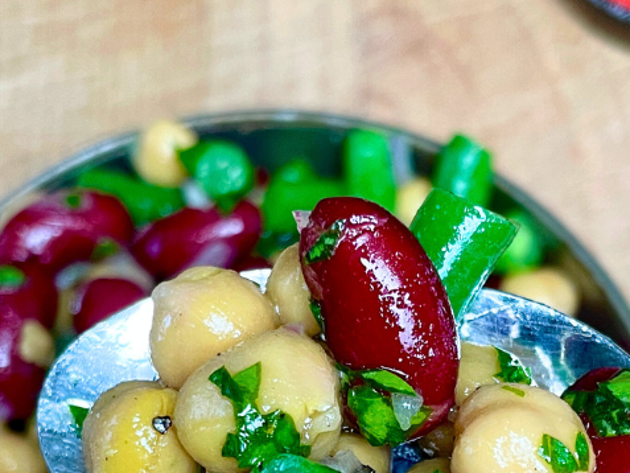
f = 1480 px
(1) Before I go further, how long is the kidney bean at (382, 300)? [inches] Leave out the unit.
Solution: 0.7
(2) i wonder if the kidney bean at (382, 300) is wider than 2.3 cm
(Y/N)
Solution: N
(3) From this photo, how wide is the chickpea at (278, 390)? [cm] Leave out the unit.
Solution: 1.0
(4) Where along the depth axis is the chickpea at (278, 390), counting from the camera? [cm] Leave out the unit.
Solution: 11.1
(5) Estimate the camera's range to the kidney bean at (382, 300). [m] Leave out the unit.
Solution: 0.109
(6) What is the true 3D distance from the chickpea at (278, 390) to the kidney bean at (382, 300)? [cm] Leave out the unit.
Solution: 1.1
